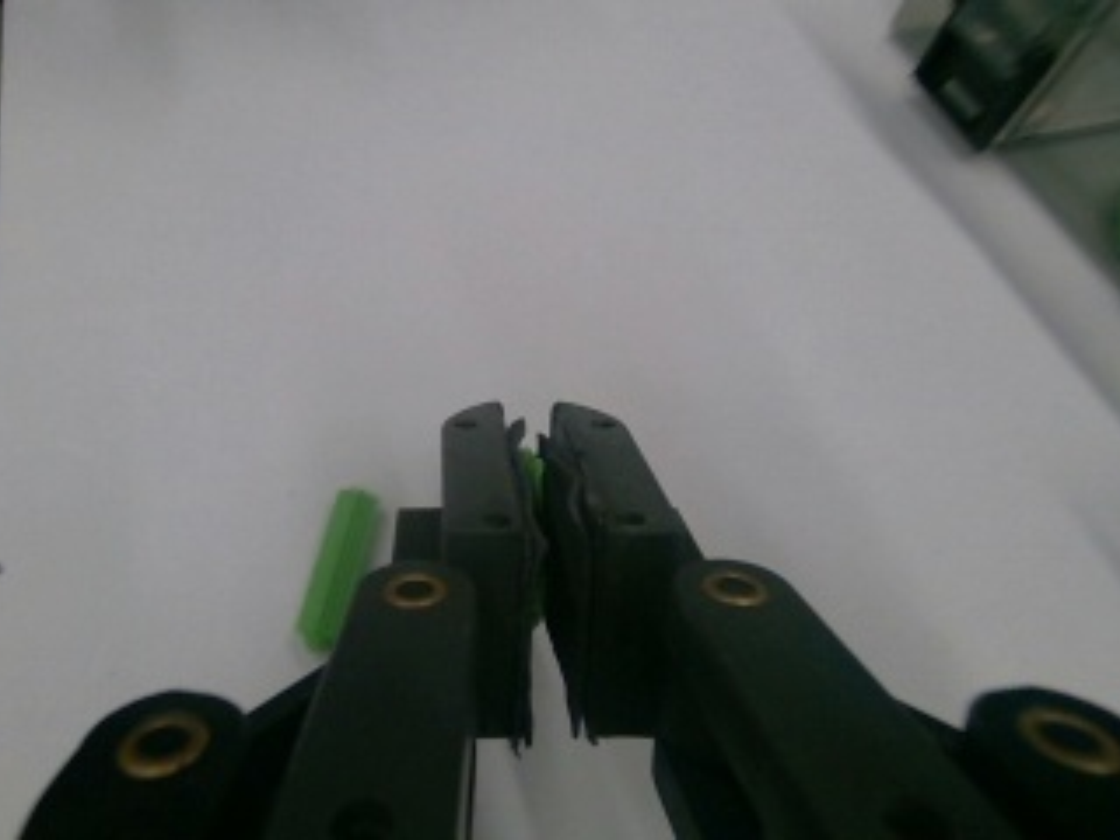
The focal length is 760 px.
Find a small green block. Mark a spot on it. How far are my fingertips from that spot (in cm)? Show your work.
Where the fingertips would meet: pixel (521, 464), depth ≈ 11.2 cm
Small green block: pixel (323, 603), depth ≈ 11.5 cm
Ahead = object depth - fingertip depth = 11.5 - 11.2 = 0.3 cm
Right of the fingertips ≈ -2.9 cm
Down from the fingertips ≈ 2.1 cm
Distance = √(ahead² + right² + down²) = √(0.3² + (-2.9)² + 2.1²) = 3.6 cm
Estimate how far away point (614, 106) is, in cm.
18.3
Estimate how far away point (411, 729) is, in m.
0.054
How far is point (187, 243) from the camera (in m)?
0.157
